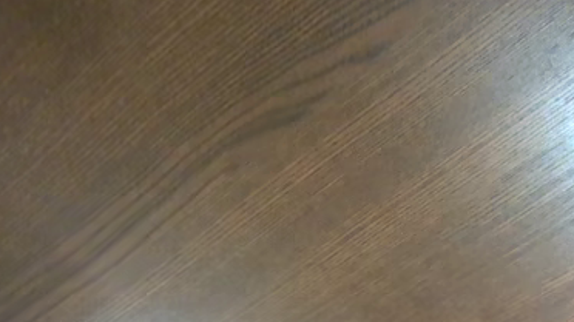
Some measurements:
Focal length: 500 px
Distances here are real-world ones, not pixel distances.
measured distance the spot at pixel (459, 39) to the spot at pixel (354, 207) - 4.1 in.
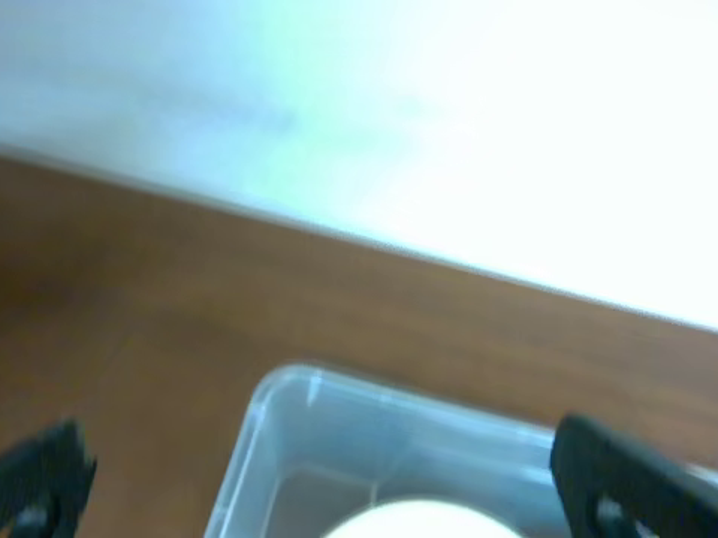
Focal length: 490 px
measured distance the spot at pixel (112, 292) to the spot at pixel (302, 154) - 9.1 in.
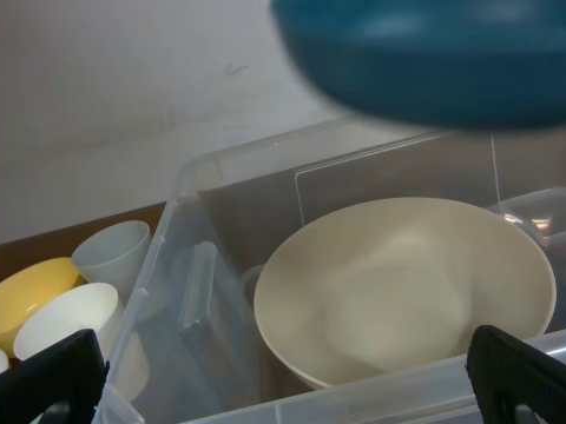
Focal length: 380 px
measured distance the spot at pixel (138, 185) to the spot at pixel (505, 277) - 21.5 in.
